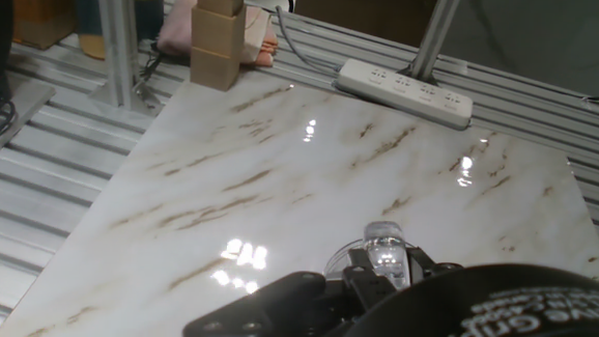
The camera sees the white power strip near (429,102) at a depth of 75.0 centimetres.
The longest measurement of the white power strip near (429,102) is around 22.1 centimetres.
